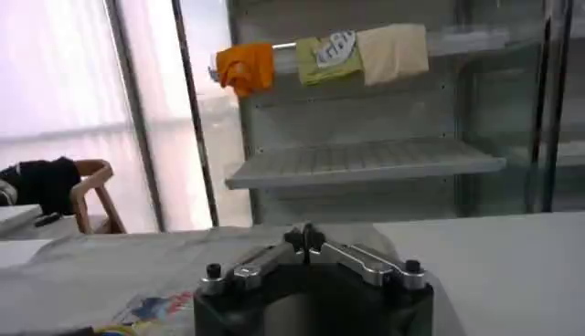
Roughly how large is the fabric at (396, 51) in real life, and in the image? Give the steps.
Physical span: about 18.7 cm
Endpoints: (361, 58), (426, 46)
Apparent span = sqrt((426 - 361)^2 + (58 - 46)^2) = 66 px
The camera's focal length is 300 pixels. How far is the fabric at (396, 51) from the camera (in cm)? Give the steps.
Depth = focal length * physical span / apparent span = 300 * 18.7 / 66 = 85.0 cm
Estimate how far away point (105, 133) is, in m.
1.780
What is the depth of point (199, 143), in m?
0.918
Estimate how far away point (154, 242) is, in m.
0.475
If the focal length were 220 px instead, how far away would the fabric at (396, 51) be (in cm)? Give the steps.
Depth = focal length * physical span / apparent span = 220 * 18.7 / 66 = 62.3 cm
